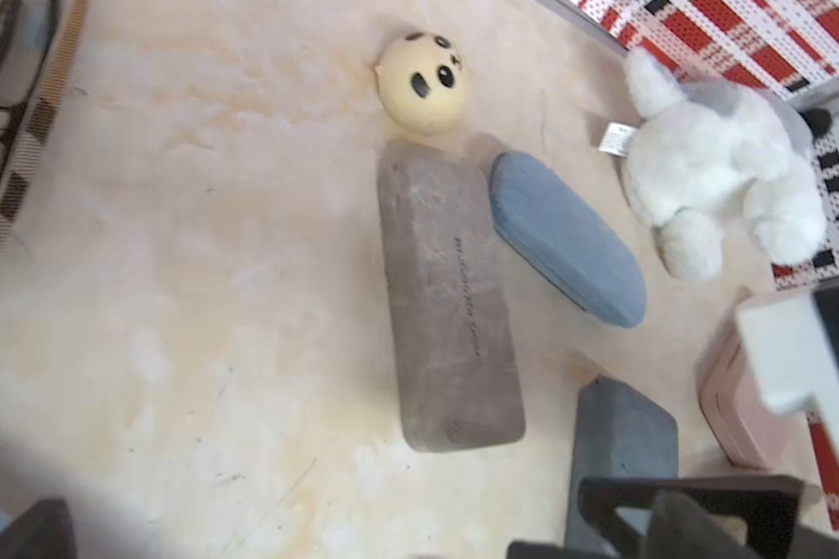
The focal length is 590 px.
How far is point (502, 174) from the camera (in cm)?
40.8
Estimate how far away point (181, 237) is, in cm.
29.9
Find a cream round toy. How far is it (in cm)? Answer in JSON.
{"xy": [420, 72], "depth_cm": 38.4}
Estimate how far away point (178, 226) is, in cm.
30.0
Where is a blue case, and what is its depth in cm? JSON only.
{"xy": [549, 224], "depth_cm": 40.9}
